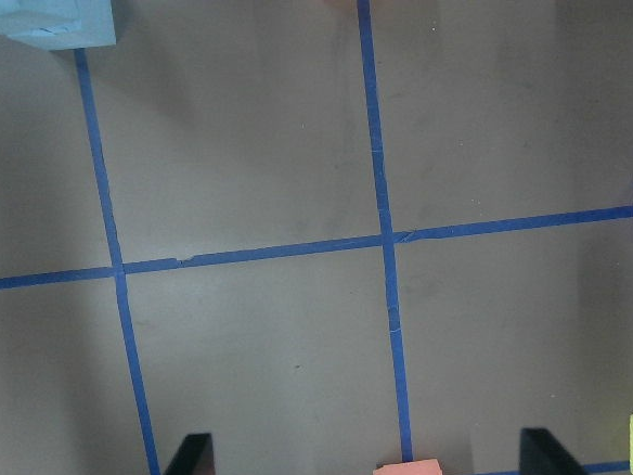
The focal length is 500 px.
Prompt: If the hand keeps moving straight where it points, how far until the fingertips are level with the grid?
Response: 0.289 metres

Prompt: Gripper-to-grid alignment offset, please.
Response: right by 0.041 metres; up by 0.045 metres

